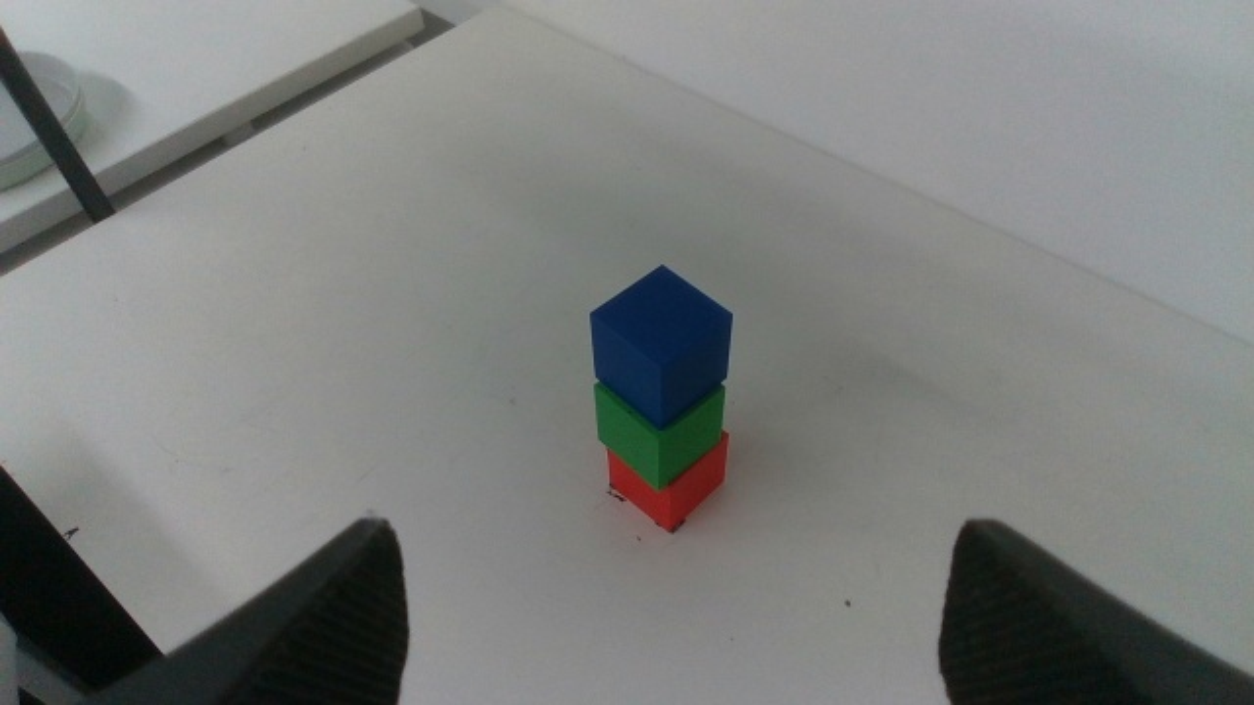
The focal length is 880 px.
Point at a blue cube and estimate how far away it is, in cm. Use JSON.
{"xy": [659, 326], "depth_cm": 39.4}
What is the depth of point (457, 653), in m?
0.453
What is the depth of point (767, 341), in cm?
59.1
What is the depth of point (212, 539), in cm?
50.7
